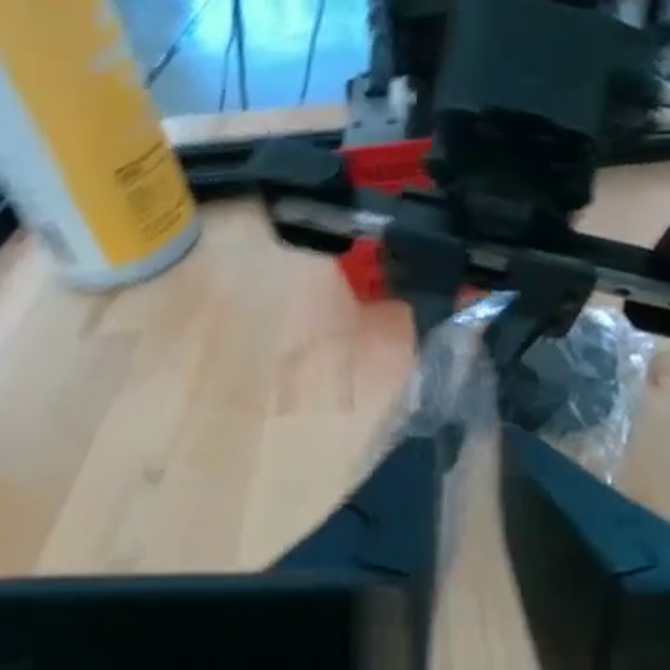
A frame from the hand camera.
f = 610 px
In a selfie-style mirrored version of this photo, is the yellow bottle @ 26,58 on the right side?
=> yes
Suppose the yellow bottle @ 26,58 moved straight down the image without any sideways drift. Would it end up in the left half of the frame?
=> yes
